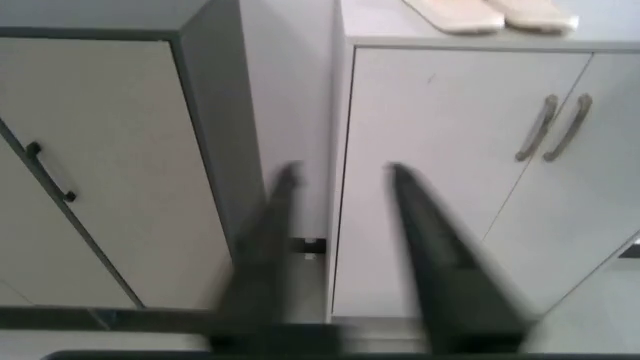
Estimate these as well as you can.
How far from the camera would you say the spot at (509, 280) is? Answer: 56.0 centimetres
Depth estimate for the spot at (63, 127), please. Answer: 35.5 centimetres
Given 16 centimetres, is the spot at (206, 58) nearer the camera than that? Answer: no
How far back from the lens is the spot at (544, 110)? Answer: 32.9 centimetres
